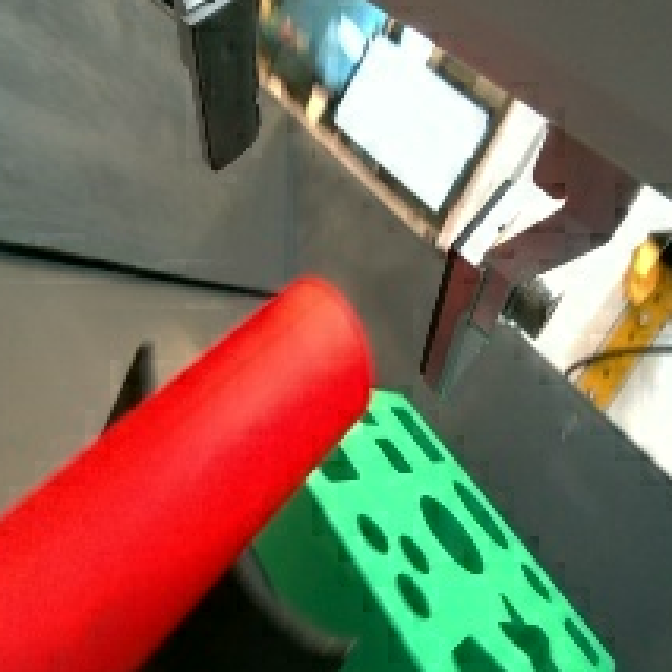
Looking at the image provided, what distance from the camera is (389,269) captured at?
0.610 m

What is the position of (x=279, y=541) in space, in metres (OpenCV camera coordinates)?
(-0.032, 0.085, 0.270)

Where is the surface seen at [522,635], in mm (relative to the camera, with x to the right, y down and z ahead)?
(120, 145, 324)

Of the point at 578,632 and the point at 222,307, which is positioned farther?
the point at 222,307

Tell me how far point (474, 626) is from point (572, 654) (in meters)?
0.107

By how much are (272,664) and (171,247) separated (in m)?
0.342

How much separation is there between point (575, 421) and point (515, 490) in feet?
0.272

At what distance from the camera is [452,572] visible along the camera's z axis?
0.302 meters

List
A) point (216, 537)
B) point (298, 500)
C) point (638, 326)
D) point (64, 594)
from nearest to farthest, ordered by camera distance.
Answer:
point (64, 594) → point (216, 537) → point (298, 500) → point (638, 326)

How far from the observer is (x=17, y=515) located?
0.123m

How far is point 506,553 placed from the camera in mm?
381

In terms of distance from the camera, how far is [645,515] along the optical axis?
0.502 meters

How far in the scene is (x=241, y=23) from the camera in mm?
142

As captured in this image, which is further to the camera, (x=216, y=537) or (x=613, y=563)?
(x=613, y=563)

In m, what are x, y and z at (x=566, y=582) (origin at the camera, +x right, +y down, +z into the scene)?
(0.233, 0.188, 0.513)

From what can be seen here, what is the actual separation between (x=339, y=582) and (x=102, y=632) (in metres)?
0.147

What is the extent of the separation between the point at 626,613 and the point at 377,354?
316 mm

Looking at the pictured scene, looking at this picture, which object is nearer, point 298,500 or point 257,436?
point 257,436

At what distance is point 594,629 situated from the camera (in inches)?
19.65

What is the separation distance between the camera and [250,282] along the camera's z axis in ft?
1.826

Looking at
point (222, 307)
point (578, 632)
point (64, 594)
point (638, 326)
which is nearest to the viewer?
point (64, 594)

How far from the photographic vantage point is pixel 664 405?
57.4 cm

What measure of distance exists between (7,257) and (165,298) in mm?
130
